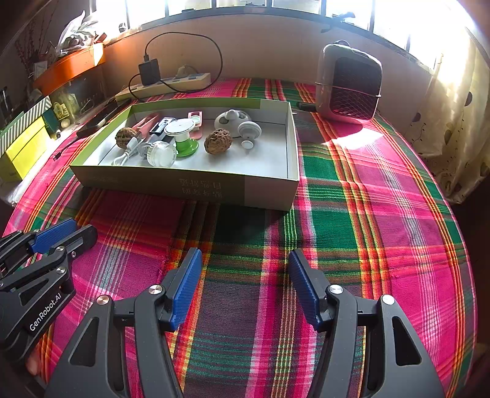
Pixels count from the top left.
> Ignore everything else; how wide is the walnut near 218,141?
2.9 cm.
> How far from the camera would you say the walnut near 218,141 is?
17.5 cm.
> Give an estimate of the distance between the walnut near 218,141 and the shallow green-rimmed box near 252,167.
4.2 cm.
